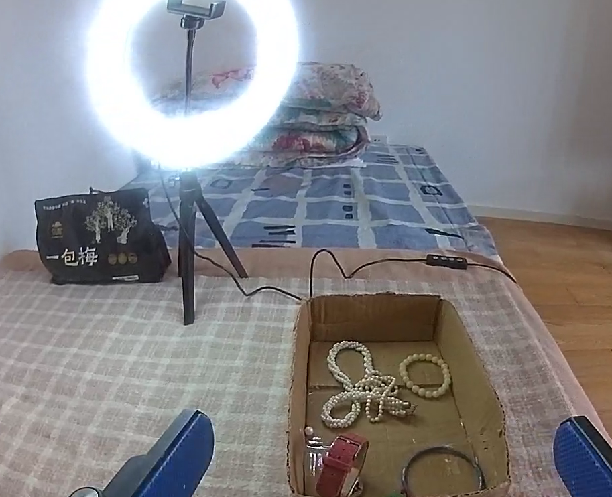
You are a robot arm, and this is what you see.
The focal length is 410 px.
Input: Which is closer: the point at (x=357, y=185), the point at (x=532, y=165)? Answer in a sentence.
Output: The nearer one is the point at (x=357, y=185).
Input: Checking: how far is the point at (x=532, y=165) from the point at (x=276, y=42)? Tell me briefly.
Output: Approximately 161.1 centimetres.
Input: Tell me the distance from the viewpoint to the point at (x=320, y=266). Answer in a sentence.
Output: The point at (x=320, y=266) sits about 65.6 centimetres away.
Input: Which is nearer to the camera, would you say: the point at (x=541, y=136) or the point at (x=276, y=42)? Answer in a sentence.
Output: It's the point at (x=276, y=42).
Input: Which object, the point at (x=462, y=88) or the point at (x=349, y=458), has more distance to the camera? Answer in a sentence.
Output: The point at (x=462, y=88) is the farther one.
Input: Could you work out the distance between the point at (x=462, y=88) and the point at (x=349, y=458)? Answer in a sentence.
Output: It's about 163.7 centimetres.
